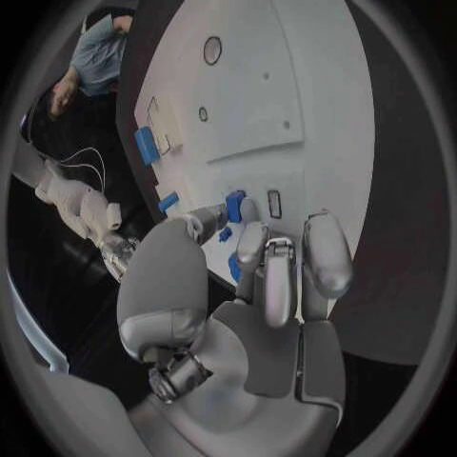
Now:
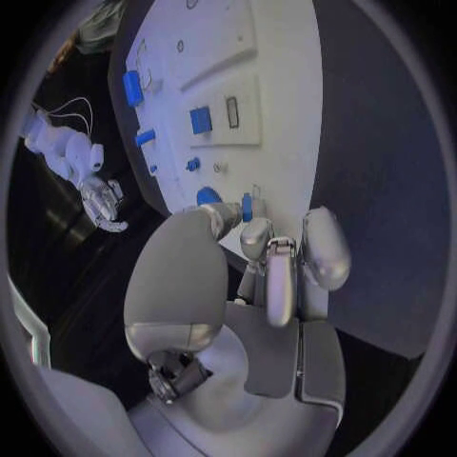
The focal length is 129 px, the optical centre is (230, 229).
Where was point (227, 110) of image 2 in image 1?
[267, 201]
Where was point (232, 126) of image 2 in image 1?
[274, 216]
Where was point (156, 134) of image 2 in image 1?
[179, 197]
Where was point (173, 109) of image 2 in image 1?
[199, 180]
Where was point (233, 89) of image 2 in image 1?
[276, 180]
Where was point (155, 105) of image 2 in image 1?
[175, 168]
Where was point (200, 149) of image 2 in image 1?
[233, 223]
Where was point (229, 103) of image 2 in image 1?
[271, 195]
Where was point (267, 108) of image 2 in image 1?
[311, 203]
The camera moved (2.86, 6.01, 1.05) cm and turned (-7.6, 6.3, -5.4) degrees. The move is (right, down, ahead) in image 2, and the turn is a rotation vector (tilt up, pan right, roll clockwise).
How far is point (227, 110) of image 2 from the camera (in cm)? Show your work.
In image 1: (267, 201)
Lens distortion: too large to triangulate
Estimated depth ~ 10.8 cm
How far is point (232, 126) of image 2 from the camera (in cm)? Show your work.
In image 1: (274, 216)
Lens distortion: too large to triangulate
Estimated depth ~ 11.5 cm
